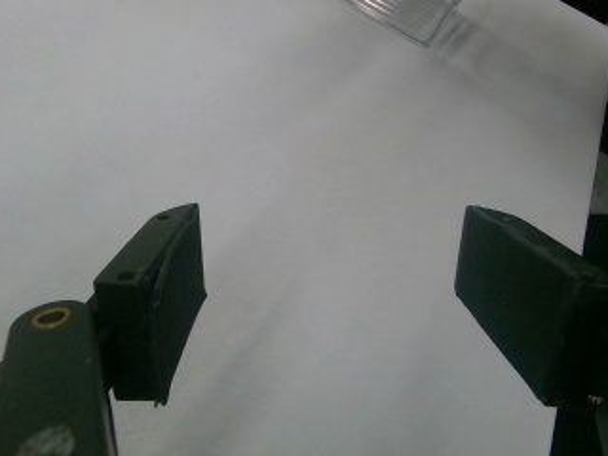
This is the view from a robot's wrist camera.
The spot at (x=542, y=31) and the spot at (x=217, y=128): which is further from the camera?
the spot at (x=542, y=31)
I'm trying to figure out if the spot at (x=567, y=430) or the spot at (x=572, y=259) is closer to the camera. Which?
the spot at (x=572, y=259)
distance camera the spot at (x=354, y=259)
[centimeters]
20.4 cm
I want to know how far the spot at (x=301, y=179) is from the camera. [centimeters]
22.3 cm
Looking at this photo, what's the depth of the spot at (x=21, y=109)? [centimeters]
19.8 cm
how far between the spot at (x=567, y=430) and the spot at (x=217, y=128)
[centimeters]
22.4 cm
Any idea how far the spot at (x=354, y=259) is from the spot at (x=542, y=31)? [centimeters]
36.0 cm
